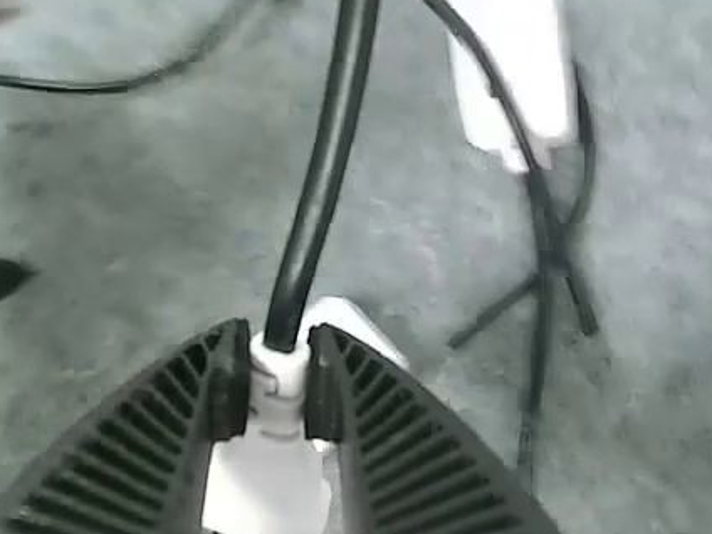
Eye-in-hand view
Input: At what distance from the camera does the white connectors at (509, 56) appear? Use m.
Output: About 0.233 m from the camera.
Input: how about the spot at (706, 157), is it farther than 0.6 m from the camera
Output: No.
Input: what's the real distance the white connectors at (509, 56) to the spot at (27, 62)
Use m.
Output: Somewhere around 0.159 m.
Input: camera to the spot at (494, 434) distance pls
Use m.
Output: 0.233 m or so.
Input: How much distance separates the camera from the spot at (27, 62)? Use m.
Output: The camera is 0.249 m from the spot at (27, 62).
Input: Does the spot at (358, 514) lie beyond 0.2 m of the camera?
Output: No.
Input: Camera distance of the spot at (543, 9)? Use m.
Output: About 0.231 m.
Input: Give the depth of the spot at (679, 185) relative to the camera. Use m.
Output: Maybe 0.245 m.
